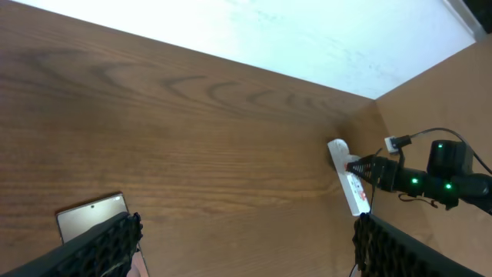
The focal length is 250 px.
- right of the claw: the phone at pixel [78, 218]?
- No.
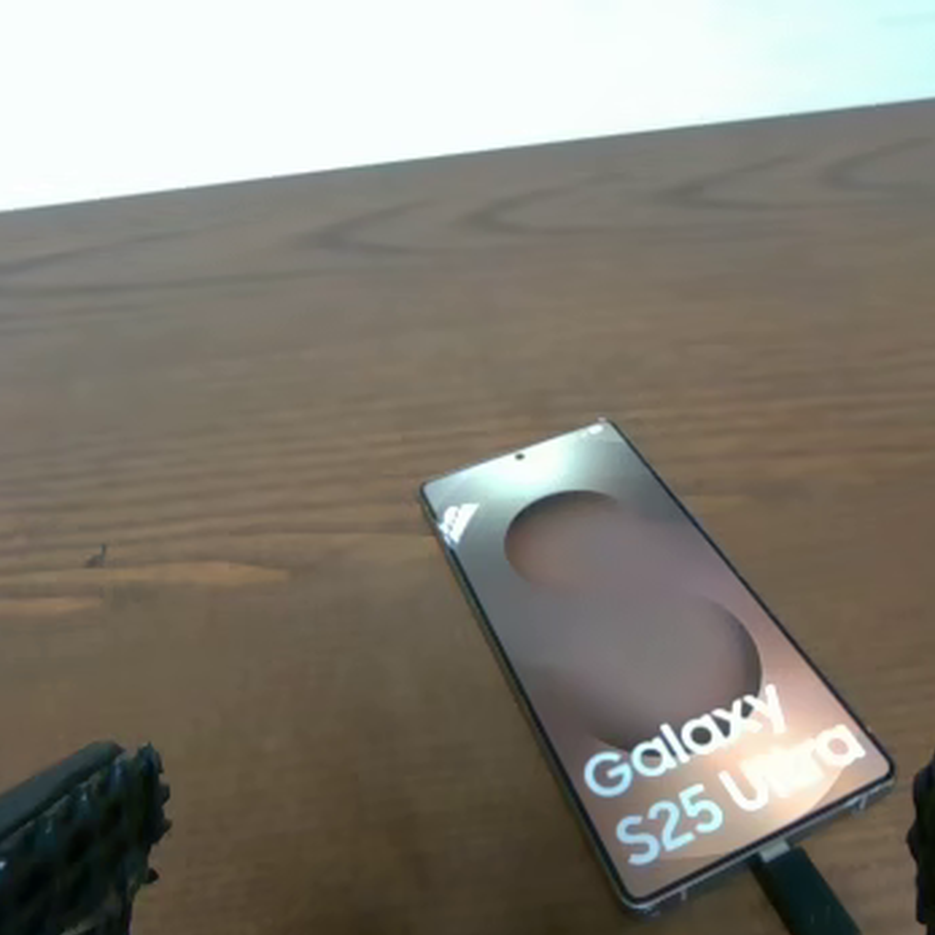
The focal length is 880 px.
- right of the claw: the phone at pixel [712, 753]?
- Yes.
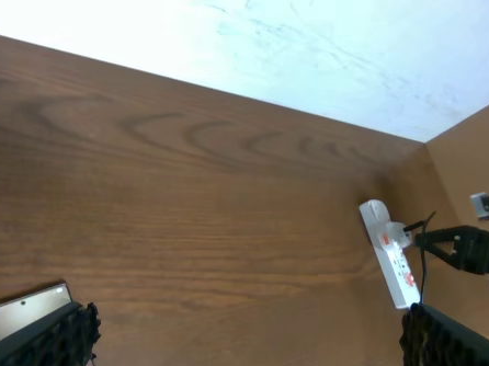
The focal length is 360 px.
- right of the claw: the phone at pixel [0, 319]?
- No.
